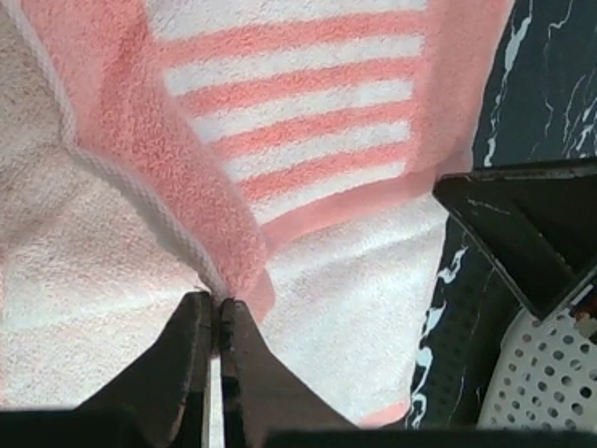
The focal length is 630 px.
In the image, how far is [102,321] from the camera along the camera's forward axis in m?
0.216

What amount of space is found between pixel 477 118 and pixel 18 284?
22.3cm

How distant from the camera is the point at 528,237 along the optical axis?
0.279 metres

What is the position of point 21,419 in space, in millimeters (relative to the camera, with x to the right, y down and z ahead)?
(-15, 11, 33)

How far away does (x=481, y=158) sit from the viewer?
34.9 centimetres

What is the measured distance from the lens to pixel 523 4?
32.1 centimetres

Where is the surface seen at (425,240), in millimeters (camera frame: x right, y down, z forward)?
(64, 9, 329)

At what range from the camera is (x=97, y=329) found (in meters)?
0.217

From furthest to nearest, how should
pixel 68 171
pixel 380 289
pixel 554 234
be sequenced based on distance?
1. pixel 380 289
2. pixel 554 234
3. pixel 68 171

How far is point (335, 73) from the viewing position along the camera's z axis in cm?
24.5

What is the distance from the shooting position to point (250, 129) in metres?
0.229

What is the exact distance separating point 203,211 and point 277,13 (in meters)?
0.073

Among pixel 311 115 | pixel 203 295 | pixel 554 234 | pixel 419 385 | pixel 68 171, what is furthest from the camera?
pixel 419 385

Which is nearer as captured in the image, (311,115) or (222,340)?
(222,340)

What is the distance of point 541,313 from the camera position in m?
0.265

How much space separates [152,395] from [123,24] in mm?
133

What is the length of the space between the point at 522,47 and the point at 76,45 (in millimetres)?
242

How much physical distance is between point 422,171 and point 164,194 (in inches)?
5.47

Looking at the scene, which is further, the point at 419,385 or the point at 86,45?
the point at 419,385

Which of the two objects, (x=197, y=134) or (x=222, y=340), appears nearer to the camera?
(x=222, y=340)

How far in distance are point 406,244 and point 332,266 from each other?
0.050 metres

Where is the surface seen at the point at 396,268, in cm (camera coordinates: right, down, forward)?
(4.9, 2.2, 32.5)

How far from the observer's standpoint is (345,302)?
1.009 ft
